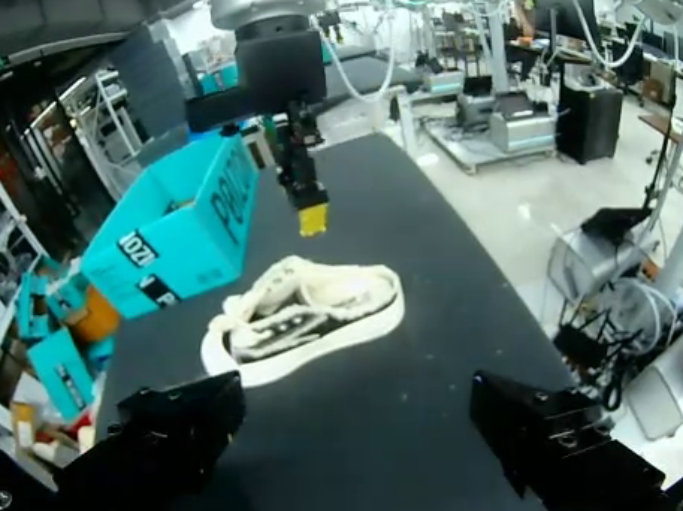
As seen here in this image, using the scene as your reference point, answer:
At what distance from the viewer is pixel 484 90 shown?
2011mm

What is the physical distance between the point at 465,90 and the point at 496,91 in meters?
0.348

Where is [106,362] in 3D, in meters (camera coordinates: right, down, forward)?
(-1.259, 0.549, 1.271)

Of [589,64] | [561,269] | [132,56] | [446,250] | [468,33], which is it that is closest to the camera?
[446,250]

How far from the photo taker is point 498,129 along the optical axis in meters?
1.736

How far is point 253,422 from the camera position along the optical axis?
323 mm

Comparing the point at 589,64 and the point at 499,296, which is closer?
the point at 499,296

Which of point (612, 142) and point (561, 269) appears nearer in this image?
point (561, 269)

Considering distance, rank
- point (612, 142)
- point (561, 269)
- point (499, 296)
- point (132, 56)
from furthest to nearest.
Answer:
point (612, 142) > point (132, 56) > point (561, 269) > point (499, 296)

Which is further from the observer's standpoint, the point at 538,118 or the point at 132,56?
the point at 538,118

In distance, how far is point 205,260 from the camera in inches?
18.56

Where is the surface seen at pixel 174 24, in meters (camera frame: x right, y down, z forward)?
(-2.733, -3.733, 3.533)

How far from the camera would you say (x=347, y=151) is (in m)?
0.764

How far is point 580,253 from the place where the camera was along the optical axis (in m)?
0.835

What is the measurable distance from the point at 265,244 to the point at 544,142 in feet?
6.566

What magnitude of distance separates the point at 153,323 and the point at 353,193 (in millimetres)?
456

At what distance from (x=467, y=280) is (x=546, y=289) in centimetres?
89.3

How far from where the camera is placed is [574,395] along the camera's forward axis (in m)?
0.064

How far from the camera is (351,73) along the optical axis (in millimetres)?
1604

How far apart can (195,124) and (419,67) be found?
354.4 cm

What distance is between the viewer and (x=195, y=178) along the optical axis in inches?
29.82

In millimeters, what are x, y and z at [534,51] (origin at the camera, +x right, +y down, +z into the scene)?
(1318, -1450, 1559)

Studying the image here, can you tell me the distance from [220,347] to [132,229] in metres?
0.452
